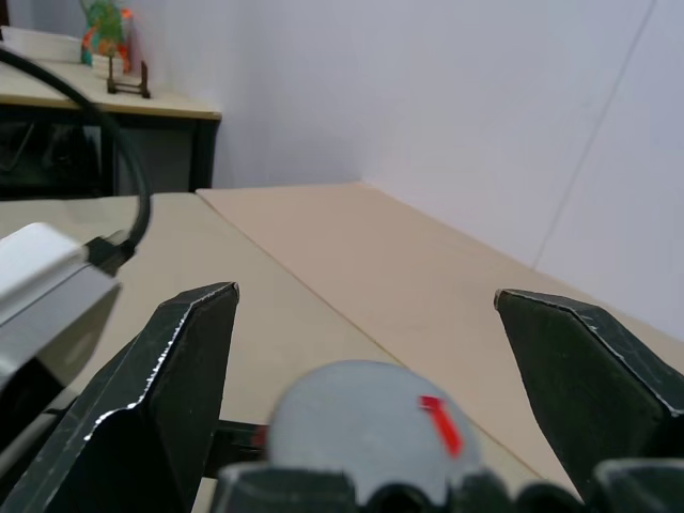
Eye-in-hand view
The range offset of the spot at [659, 338] beyond the spot at [211, 335] is 45.1 cm.
The spot at [108, 20] sits deeper in the scene than the spot at [361, 350], by 92.0 cm.
The camera is separated from the spot at [192, 321] by 7.2 cm.
From the viewpoint of this photo, the spot at [110, 250] is 13.4 cm away.
The camera's distance to the spot at [502, 280] comes out to 61.1 cm.
As the crow flies, the spot at [211, 335] to the spot at [108, 20] is 160.0 cm.
